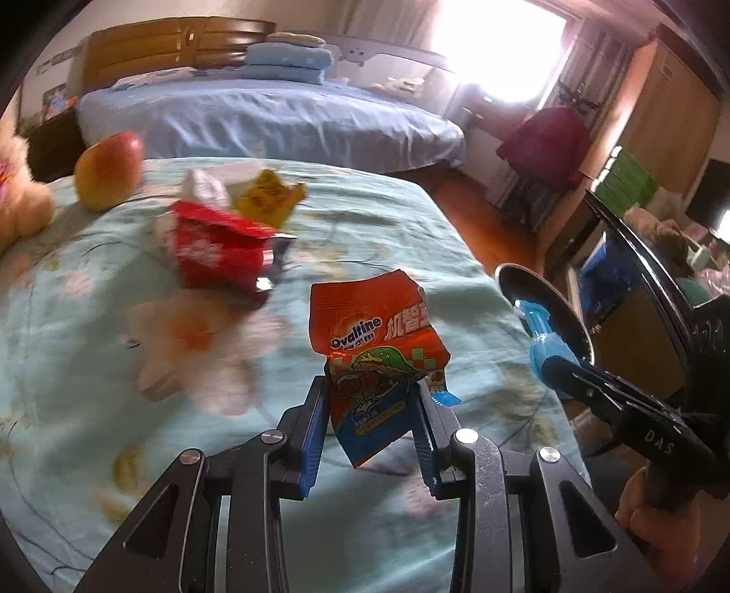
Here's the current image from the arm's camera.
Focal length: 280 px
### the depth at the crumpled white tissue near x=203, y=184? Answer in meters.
0.152

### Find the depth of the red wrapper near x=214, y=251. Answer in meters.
0.134

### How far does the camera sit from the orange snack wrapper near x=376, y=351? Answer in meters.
0.109

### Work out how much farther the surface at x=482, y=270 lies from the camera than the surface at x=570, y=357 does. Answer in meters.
0.135

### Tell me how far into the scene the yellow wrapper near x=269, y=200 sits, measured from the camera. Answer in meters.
0.200

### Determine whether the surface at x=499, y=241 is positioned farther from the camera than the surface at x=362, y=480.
yep

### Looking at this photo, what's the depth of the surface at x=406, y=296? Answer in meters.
0.116

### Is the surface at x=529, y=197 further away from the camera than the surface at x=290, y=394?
yep

